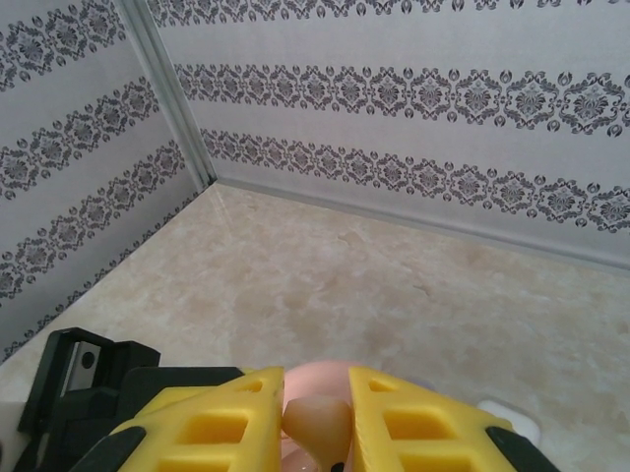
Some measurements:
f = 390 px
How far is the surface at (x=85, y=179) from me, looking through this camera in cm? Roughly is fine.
68 centimeters.

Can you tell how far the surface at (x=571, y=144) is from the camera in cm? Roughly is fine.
46 centimeters.

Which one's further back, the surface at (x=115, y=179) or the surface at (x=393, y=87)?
The surface at (x=115, y=179).

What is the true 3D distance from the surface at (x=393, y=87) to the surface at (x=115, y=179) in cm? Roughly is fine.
53 centimeters.

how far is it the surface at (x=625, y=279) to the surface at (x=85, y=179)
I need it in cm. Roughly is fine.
84 centimeters.

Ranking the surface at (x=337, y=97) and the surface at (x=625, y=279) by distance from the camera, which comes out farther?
The surface at (x=337, y=97).

